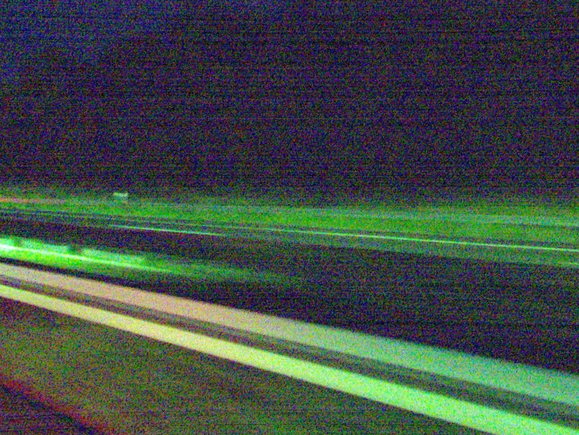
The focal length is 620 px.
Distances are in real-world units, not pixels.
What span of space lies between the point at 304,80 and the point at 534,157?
593 inches

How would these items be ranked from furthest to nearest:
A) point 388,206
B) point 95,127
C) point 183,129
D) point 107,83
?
1. point 107,83
2. point 95,127
3. point 183,129
4. point 388,206

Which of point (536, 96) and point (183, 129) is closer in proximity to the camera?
point (536, 96)

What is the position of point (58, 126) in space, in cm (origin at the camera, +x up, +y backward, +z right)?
(791, -5504, -2057)

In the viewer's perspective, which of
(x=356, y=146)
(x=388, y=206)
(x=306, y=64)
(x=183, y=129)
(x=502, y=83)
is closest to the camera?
(x=502, y=83)

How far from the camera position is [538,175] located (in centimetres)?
2577

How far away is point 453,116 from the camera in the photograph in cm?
2719

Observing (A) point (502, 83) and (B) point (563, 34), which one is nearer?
(B) point (563, 34)

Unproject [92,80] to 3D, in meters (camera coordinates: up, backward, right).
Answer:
(12.71, -58.56, -18.82)

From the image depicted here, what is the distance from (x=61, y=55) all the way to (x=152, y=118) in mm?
27190

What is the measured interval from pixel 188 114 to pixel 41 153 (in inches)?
852

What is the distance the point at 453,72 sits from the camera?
2812cm

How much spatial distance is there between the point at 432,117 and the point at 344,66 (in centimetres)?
563

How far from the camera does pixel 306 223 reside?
2873cm

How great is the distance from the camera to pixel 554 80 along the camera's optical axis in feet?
86.3

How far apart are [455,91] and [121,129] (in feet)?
90.5

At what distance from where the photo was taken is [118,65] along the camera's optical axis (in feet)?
180

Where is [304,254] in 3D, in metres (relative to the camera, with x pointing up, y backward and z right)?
(-0.83, -14.33, 0.34)

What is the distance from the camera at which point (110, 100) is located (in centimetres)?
4837

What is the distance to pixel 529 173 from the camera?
25946 millimetres

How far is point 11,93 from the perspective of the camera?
66.4 m

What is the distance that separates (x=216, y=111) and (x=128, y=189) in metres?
10.7
